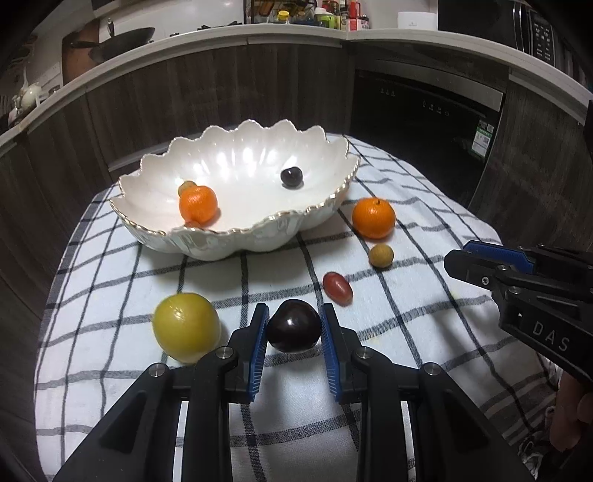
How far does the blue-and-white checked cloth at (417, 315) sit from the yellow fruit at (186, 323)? 17.1 cm.
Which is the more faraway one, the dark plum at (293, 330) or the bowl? The bowl.
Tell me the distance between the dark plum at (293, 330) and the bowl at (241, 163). 30.1 cm.
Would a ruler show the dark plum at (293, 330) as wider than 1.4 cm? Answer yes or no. Yes.
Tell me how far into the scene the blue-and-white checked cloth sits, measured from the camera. 16.3 cm.
